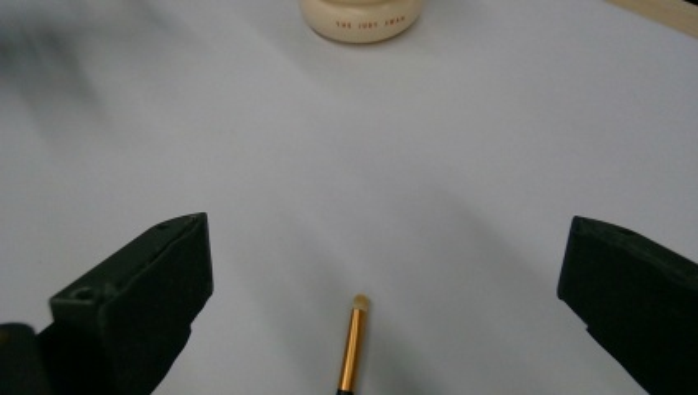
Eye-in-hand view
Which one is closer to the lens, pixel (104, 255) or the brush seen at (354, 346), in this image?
the brush seen at (354, 346)
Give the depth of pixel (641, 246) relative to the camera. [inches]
~2.8 in
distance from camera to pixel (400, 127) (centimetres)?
~23.9 cm
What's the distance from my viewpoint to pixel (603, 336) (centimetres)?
~7.8 cm
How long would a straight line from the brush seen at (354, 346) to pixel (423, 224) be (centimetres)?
~7.5 cm
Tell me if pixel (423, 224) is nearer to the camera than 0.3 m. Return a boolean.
true
